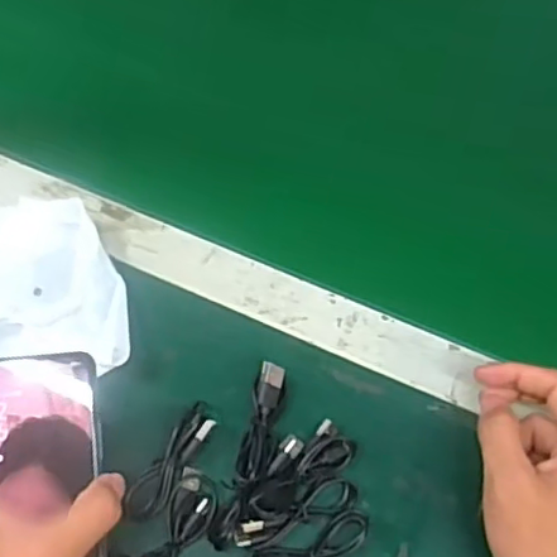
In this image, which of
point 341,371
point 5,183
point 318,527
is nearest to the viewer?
point 318,527

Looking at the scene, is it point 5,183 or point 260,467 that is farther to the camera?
point 5,183

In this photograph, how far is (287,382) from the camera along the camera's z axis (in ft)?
1.521

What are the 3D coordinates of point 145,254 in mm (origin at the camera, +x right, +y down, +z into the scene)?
(-89, -16, 502)

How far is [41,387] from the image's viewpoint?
1.282ft

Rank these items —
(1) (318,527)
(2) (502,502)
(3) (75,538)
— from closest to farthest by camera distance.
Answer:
(3) (75,538), (2) (502,502), (1) (318,527)

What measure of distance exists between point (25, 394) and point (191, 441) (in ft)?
0.324

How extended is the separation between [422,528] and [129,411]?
0.184m

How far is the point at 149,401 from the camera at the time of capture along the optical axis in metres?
0.460

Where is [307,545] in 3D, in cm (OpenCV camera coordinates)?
(1.6, 14.8, 42.0)

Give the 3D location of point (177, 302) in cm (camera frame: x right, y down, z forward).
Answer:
(-6.6, 1.6, 48.8)

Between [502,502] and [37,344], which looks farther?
[37,344]

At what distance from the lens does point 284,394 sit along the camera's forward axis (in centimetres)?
46.1

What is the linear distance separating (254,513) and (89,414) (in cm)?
10.8

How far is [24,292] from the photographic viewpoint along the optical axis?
1.531 feet

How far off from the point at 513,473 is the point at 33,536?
237 millimetres

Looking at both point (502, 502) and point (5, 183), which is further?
point (5, 183)

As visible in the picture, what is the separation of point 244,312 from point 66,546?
19.3 centimetres

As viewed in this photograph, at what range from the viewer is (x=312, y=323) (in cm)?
48.7

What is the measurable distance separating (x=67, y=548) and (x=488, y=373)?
24.7 centimetres

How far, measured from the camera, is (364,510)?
1.406ft

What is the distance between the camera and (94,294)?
47.9 centimetres

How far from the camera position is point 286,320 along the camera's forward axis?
0.488 m
